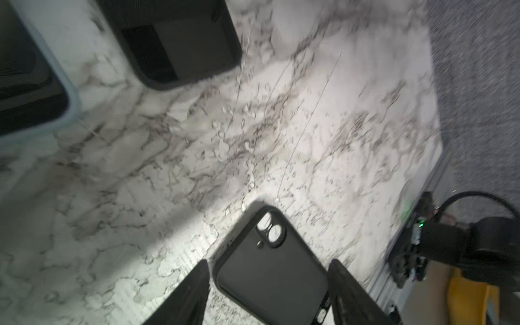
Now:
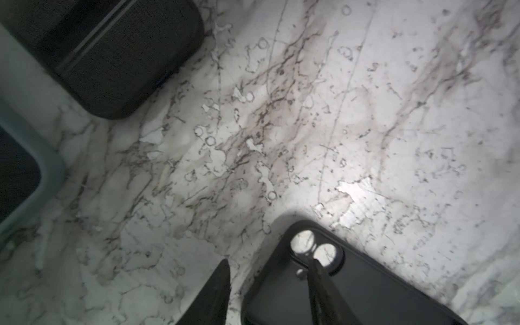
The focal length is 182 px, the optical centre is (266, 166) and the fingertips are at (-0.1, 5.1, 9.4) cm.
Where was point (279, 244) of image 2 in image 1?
[250, 221]
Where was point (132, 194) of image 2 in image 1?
[145, 155]
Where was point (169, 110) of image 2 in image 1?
[197, 101]
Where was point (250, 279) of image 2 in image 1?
[223, 246]
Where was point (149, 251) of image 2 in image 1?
[144, 211]
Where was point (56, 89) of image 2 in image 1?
[99, 39]
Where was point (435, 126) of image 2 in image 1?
[335, 167]
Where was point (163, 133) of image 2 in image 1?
[188, 115]
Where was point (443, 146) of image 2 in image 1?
[337, 179]
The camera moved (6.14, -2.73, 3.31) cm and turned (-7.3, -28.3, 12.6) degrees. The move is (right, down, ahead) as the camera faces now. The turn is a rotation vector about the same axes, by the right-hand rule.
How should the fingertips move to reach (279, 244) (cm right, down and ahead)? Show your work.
In image 1: (250, 221)
Lens distortion: small
Without the rotation = (250, 221) rotated by (7.3, 28.3, -12.6) degrees = (354, 192)
Disparity in x = 354 - 279 = 75 px
Pixels from centre = 354 - 266 = 88 px
Depth = (focal length * move right - pixels from centre * move ahead) / disparity = (182 * 6.14 - 88 * 3.31) / 75 = (1117.48 - 291.28) / 75 = 826.2 / 75 = 11.0 cm
Right of the camera: about 0.8 cm
Down from the camera: about 4.5 cm
From the fingertips = (right, down, depth) - fingertips = (0.8, 4.5, 11.0) - (-0.1, 5.1, 9.4) = (0.9, -0.6, 1.6) cm
Between the fingers? no
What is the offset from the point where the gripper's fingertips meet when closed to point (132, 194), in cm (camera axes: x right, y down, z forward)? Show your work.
In image 1: (145, 155)
Lens distortion: small
Without the rotation = (145, 155) rotated by (7.3, 28.3, -12.6) degrees = (246, 149)
Disparity in x = 246 - 132 = 114 px
Pixels from centre = 246 - 266 = -20 px
Depth = (focal length * move right - pixels from centre * move ahead) / disparity = (182 * 6.14 - (-20) * 3.31) / 114 = (1117.48 - (-66.2)) / 114 = 1183.68 / 114 = 10.4 cm
Right of the camera = (x - centre x) * depth / focal length = (132 - 266) * 10.4 / 182 = -7.7 cm
Down from the camera = (y - centre y) * depth / focal length = (194 - 166) * 10.4 / 182 = 1.6 cm
From the fingertips = (right, down, depth) - fingertips = (-7.7, 1.6, 10.4) - (-0.1, 5.1, 9.4) = (-7.6, -3.5, 1.0) cm
Between the fingers? no
